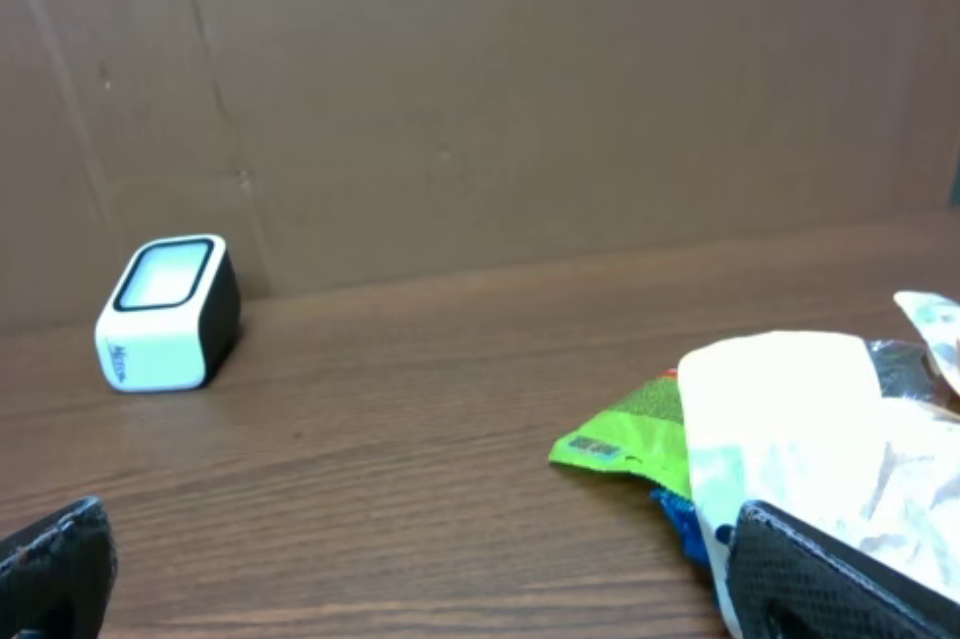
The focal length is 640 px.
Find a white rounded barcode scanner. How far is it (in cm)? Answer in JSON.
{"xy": [169, 324], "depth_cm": 49.0}
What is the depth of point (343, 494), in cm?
37.1
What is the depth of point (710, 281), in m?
0.538
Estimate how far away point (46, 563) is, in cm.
7.9
